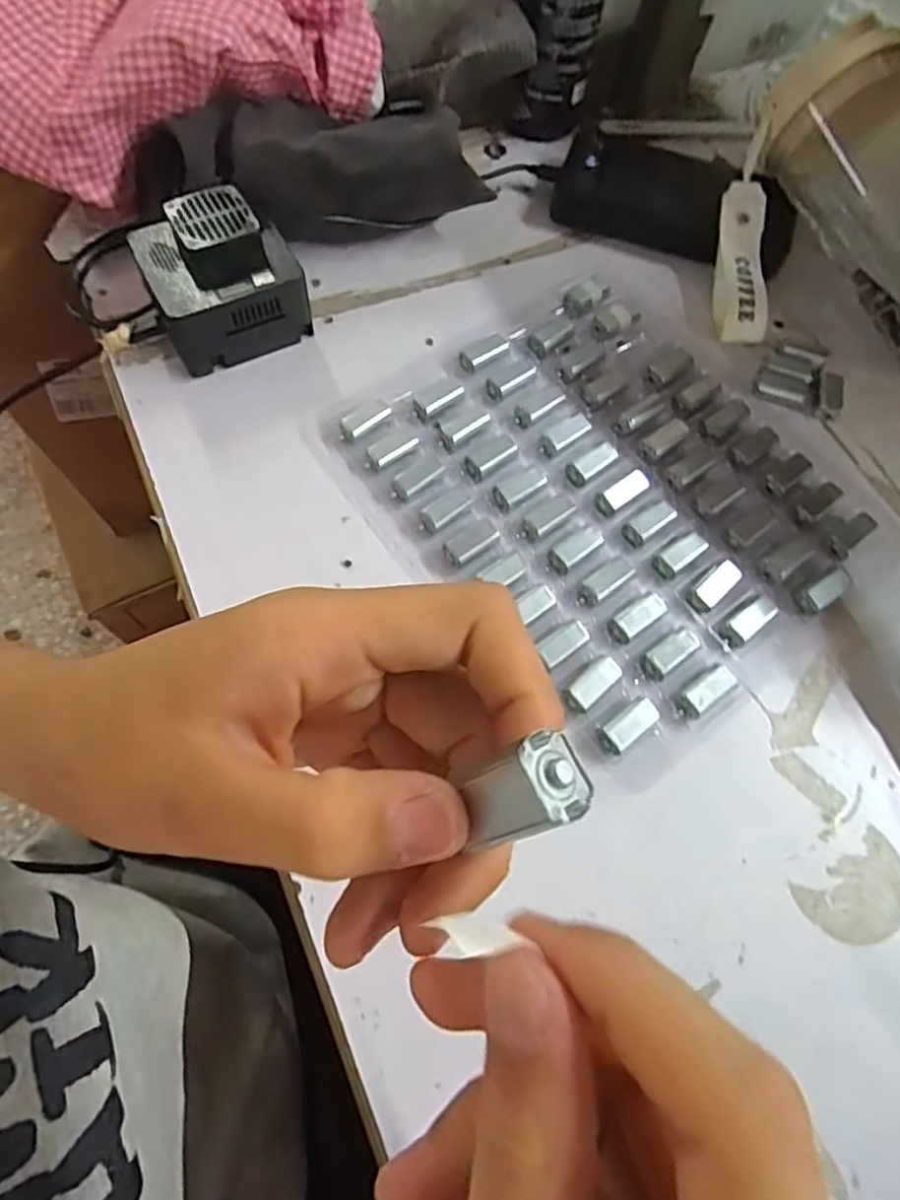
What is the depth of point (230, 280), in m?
0.349
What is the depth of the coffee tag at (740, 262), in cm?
42.4
